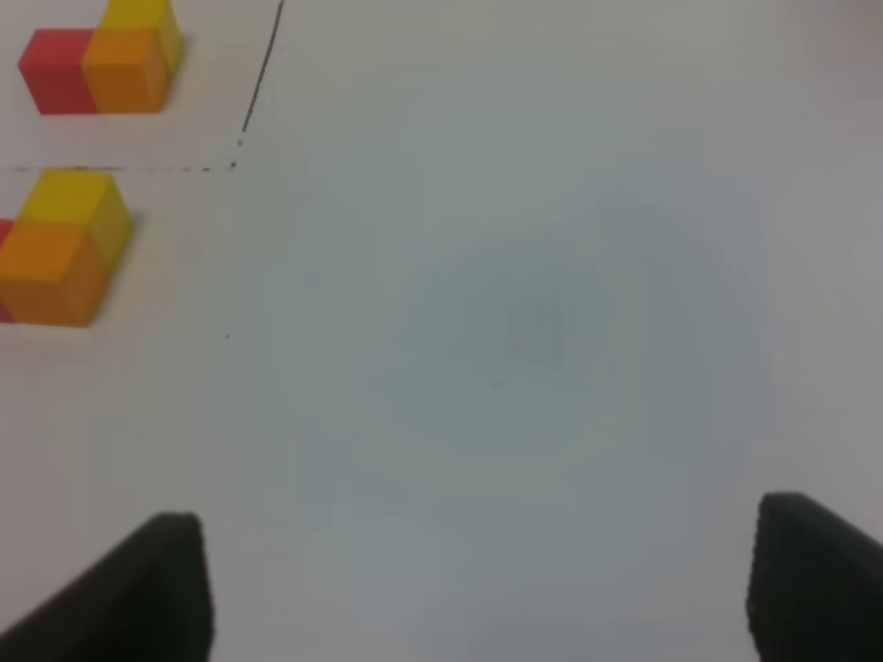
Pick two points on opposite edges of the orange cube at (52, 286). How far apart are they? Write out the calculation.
True size ≈ 5.2 cm
Endpoints: (51, 325), (56, 227)
Apparent size = √((56 − 51)² + (325 − 227)²) = 98 px
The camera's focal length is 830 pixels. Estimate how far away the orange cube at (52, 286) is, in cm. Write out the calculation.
Distance from the camera = focal length × true size ÷ apparent size = 830 × 5.2 ÷ 98 = 44.0 cm
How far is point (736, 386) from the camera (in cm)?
42.1
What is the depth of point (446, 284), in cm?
47.3
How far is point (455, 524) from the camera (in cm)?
37.9
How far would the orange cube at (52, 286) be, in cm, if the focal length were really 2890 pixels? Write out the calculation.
Distance from the camera = focal length × true size ÷ apparent size = 2890 × 5.2 ÷ 98 = 153.3 cm
